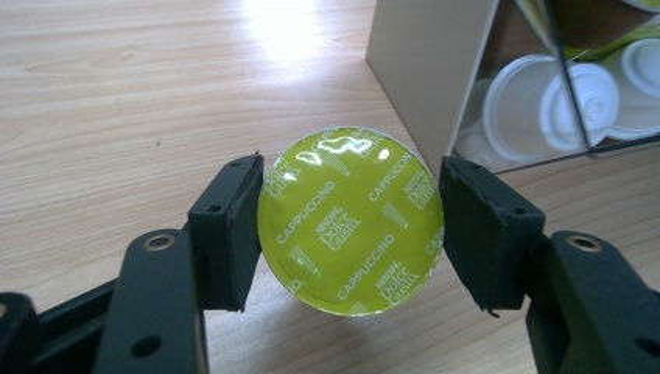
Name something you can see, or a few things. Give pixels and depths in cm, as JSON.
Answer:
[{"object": "lime-green coffee capsule", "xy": [351, 223], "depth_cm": 8.4}]

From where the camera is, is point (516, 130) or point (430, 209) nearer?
point (430, 209)

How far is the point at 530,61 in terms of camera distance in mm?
152

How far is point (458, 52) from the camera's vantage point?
0.16 metres

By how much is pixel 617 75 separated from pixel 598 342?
18.0cm

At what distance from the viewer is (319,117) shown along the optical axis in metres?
0.22

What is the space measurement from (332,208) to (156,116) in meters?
0.18

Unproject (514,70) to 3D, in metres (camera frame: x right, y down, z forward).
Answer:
(0.086, -0.054, 0.156)

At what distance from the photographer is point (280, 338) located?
14.6cm

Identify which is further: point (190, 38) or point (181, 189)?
point (190, 38)

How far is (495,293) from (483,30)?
11.7cm

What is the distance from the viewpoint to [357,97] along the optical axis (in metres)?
0.24

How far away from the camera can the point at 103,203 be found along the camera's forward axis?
0.17 metres

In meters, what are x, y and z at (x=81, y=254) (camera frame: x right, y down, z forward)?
(-0.118, 0.032, 0.159)

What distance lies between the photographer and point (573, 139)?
14.1 cm

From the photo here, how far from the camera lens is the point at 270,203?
83 mm

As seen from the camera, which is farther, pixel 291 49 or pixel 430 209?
pixel 291 49

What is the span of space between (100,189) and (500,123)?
0.21 metres
